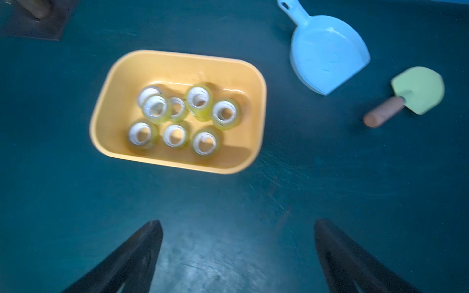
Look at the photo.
In reality, the tape roll at (227, 108) is 0.052 m wide.
